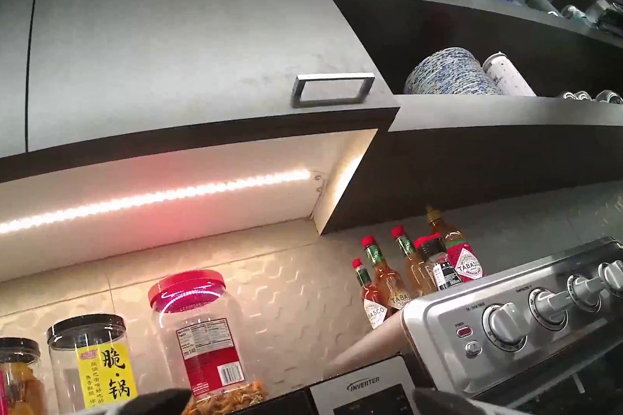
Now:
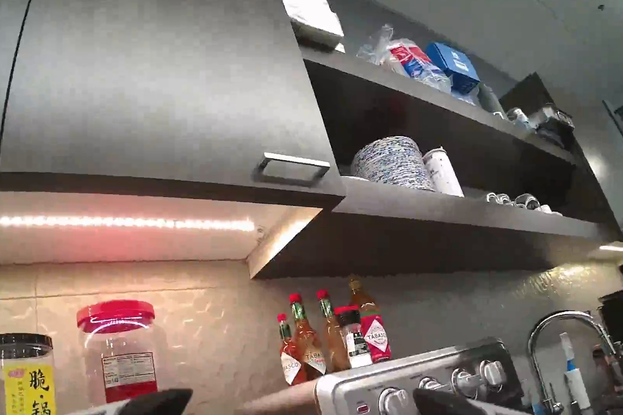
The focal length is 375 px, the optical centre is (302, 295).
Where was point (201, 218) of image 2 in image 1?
[250, 173]
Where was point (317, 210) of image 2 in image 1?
[372, 133]
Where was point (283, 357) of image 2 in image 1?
[366, 304]
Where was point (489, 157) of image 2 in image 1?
[554, 64]
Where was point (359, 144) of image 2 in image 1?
[408, 69]
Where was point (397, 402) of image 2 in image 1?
[506, 318]
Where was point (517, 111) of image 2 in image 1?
[571, 9]
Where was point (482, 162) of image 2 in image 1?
[548, 74]
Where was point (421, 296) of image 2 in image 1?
[512, 223]
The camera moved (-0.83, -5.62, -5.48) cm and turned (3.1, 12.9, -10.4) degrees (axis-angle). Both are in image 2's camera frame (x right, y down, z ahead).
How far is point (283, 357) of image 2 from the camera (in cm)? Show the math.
In image 1: (366, 304)
Lens distortion: small
Without the rotation = (366, 304) rotated by (-3.1, -12.9, 10.4) degrees = (277, 328)
Parallax in y = 328 - 357 = -29 px
Pixels from centre = 328 - 295 = 33 px
Depth = (focal length * move down - pixels from centre * move ahead) / parallax = (375 * (-5.62) - 33 * (-5.48)) / (-29) = (-2107.5 - (-180.84)) / (-29) = -1926.66 / (-29) = 66.4 cm
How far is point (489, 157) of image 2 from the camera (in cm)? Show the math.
In image 1: (554, 64)
Lens distortion: too large to triangulate
Depth ≈ 130.6 cm
